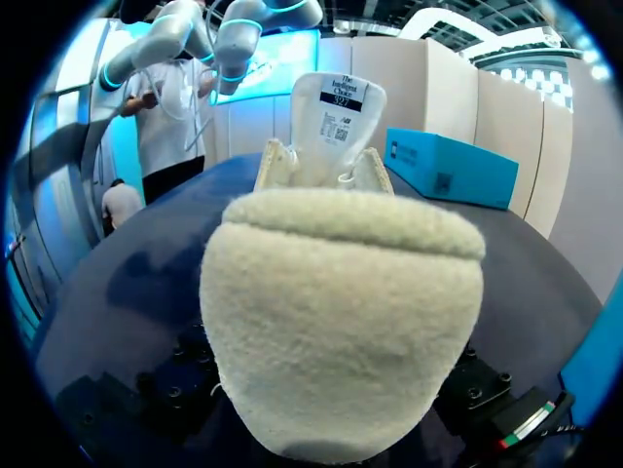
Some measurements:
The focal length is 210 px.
How far into the scene is the spot at (x=171, y=303), counting from the camera (cm)? approx. 14.1 cm
How far into the scene is the spot at (x=453, y=131), counting from the camera (cm)? approx. 144.1 cm
How far into the scene is the spot at (x=183, y=370), counting from the camera (cm)? approx. 4.9 cm
How far into the scene is the spot at (x=282, y=137), counting from the camera (cm)? approx. 178.4 cm
How far into the scene is the spot at (x=288, y=167), counting from the camera (cm)? approx. 12.3 cm
How far into the scene is the spot at (x=480, y=136), counting from the camera (cm)? approx. 149.3 cm
